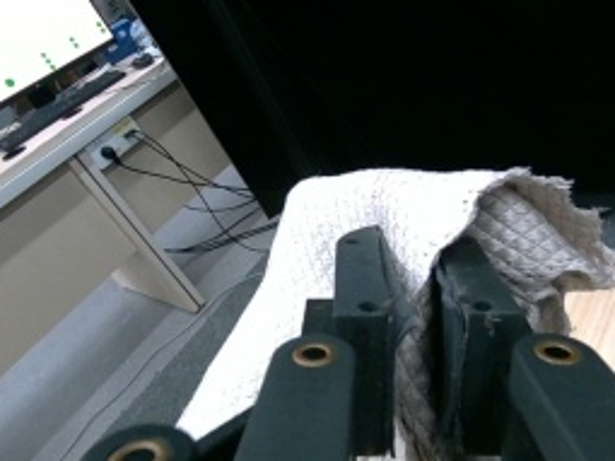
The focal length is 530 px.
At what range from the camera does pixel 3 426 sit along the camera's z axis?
6.253 feet

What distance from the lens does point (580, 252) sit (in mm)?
121

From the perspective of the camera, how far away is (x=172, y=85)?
1.71 m

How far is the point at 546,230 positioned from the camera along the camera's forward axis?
0.381 feet

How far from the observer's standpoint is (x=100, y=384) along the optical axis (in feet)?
6.03

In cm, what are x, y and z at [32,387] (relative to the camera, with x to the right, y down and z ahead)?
(-99.9, 57.6, 201.3)

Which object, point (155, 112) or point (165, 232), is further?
point (165, 232)

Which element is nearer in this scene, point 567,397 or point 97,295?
point 567,397

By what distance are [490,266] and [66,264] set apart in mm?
1659

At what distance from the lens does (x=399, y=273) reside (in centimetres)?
9.7

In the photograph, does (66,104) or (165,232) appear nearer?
(66,104)

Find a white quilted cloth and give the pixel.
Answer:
(334, 235)

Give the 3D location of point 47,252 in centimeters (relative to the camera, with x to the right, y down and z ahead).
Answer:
(-72.1, 6.1, 153.7)

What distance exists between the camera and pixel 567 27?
97.5 cm

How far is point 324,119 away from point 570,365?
1.51 meters

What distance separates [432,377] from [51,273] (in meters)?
1.64

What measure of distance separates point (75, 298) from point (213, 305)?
0.45m

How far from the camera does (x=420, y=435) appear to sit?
88mm
